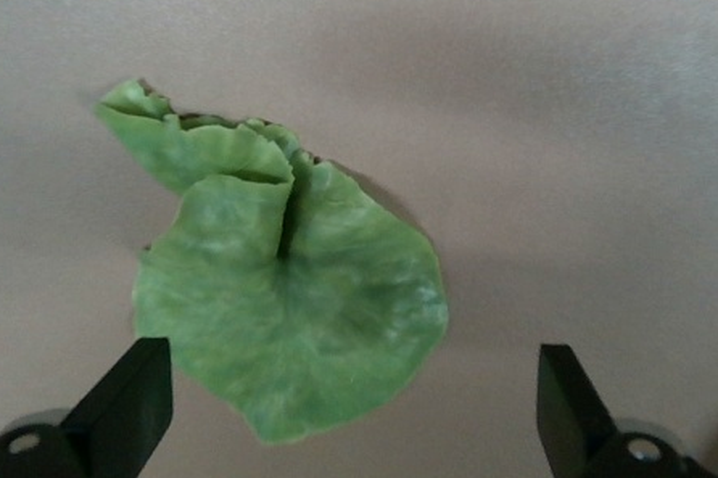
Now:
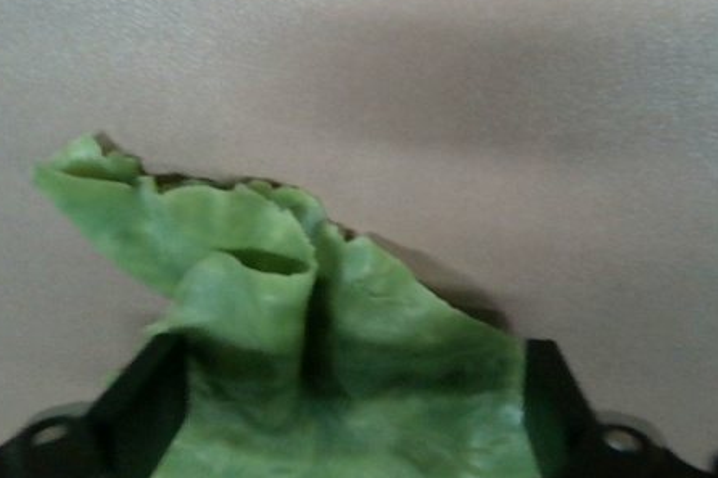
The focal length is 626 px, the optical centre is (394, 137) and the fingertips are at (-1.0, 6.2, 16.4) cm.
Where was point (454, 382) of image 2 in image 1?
[384, 265]
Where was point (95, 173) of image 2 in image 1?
[137, 111]
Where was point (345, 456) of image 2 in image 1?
[304, 315]
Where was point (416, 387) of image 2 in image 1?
[357, 266]
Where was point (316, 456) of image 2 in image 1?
[284, 314]
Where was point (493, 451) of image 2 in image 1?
[408, 316]
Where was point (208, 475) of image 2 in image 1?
[207, 323]
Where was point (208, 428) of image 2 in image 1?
[208, 292]
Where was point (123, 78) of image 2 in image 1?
[160, 39]
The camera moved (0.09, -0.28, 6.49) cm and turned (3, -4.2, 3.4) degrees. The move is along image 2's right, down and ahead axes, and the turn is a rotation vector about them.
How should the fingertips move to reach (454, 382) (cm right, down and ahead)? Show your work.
Same point in image 1: (384, 265)
Lens distortion: small
Corrected for the turn = (384, 265) rotated by (-3, 4.2, -3.4) degrees = (439, 299)
Disparity in y = 299 - 382 = -83 px
Pixels from centre = 299 - 137 = 162 px
Depth = (focal length * move down - pixels from centre * move ahead) / disparity = (626 * (-0.28) - 162 * 6.49) / (-83) = (-175.28 - 1051.38) / (-83) = -1226.66 / (-83) = 14.8 cm
Right of the camera = (x - centre x) * depth / focal length = (454 - 394) * 14.8 / 626 = 1.4 cm
Down from the camera = (y - centre y) * depth / focal length = (382 - 137) * 14.8 / 626 = 5.8 cm
From the fingertips = (right, down, depth) - fingertips = (1.4, 5.8, 14.8) - (-1.0, 6.2, 16.4) = (2.4, -0.4, -1.6) cm
Between the fingers? maybe
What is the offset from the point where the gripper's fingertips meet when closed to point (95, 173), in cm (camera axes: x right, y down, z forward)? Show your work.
Same point in image 1: (137, 111)
Lens distortion: small
Corrected for the turn = (137, 111) rotated by (-3, 4.2, -3.4) degrees = (189, 158)
Disparity in x = 189 - 95 = 94 px
Pixels from centre = 189 - 394 = -205 px
Depth = (focal length * move right - pixels from centre * move ahead) / disparity = (626 * 0.09 - (-205) * 6.49) / 94 = (56.34 - (-1330.45)) / 94 = 1386.79 / 94 = 14.8 cm
Right of the camera = (x - centre x) * depth / focal length = (95 - 394) * 14.8 / 626 = -7.1 cm
Down from the camera = (y - centre y) * depth / focal length = (173 - 137) * 14.8 / 626 = 0.9 cm
From the fingertips = (right, down, depth) - fingertips = (-7.1, 0.9, 14.8) - (-1.0, 6.2, 16.4) = (-6.1, -5.3, -1.6) cm
Between the fingers? no
